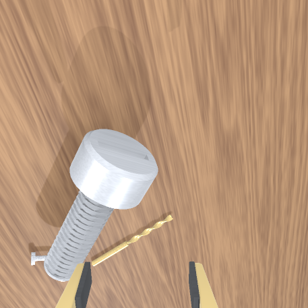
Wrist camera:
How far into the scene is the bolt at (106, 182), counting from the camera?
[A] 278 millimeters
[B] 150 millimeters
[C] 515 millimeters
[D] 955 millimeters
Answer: [B]
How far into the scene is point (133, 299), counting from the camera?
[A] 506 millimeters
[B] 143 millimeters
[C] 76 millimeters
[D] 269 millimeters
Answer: [D]
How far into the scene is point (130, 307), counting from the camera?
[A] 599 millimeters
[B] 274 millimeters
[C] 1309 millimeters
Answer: [B]
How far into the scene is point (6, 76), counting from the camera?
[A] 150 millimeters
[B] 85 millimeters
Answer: [A]
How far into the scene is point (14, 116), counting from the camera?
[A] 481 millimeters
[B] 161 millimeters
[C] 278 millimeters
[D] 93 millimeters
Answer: [B]
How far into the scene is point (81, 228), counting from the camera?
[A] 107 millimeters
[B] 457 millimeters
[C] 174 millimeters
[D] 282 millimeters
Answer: [C]
